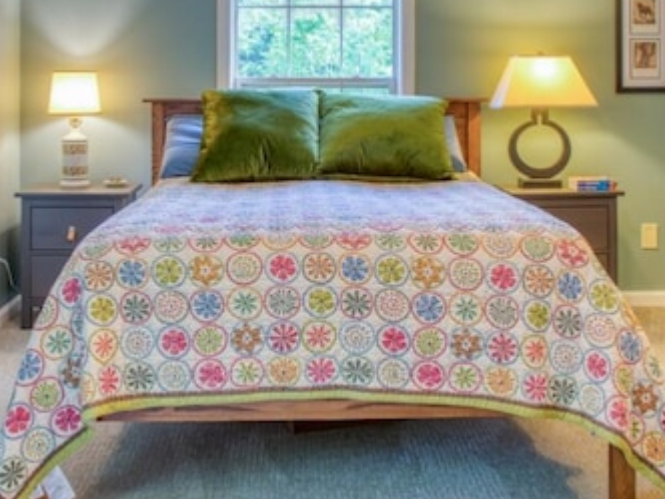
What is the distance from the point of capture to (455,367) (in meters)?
2.14

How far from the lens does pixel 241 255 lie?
2105 millimetres

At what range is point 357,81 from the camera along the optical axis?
4171mm

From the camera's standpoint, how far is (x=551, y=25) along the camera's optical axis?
13.5ft

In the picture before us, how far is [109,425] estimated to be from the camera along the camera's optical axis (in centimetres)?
274

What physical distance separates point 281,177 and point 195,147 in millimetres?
550

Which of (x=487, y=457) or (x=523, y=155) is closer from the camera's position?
(x=487, y=457)

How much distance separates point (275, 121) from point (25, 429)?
67.2 inches

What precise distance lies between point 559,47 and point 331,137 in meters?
1.51

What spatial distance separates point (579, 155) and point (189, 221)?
2.58 metres

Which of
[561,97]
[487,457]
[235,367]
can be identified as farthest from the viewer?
[561,97]

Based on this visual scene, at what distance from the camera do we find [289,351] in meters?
2.11

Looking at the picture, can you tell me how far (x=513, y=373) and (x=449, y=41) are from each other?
2.41 metres

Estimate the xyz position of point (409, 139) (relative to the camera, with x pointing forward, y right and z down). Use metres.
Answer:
(3.32, 0.31, -0.45)

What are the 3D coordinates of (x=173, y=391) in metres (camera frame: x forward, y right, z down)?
(2.09, -0.40, 0.35)

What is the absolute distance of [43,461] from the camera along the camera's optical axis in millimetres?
2045

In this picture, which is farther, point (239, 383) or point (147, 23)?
point (147, 23)

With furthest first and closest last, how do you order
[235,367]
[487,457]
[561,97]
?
[561,97] → [487,457] → [235,367]

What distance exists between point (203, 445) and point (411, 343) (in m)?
0.84

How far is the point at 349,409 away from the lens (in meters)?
2.15

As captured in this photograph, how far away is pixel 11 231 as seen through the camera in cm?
402

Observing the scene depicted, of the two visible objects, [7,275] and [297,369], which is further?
[7,275]

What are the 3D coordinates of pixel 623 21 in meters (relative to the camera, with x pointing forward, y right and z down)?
(4.14, 1.48, -1.16)
